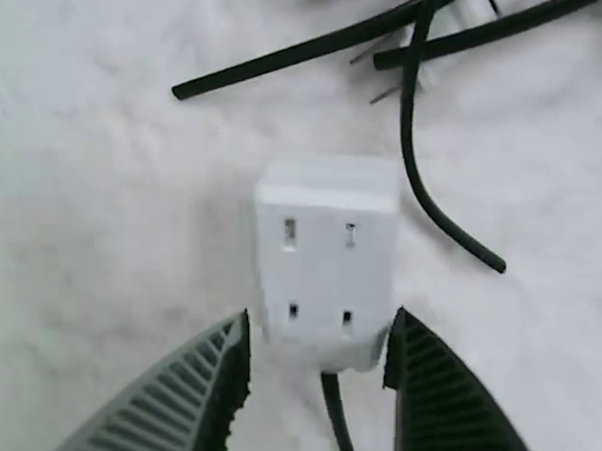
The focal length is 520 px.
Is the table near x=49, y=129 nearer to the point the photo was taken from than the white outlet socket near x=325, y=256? No.
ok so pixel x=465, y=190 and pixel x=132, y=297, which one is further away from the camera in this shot Pixel x=132, y=297.
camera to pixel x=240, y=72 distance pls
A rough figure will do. ~17 centimetres.
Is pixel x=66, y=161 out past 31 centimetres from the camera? No.
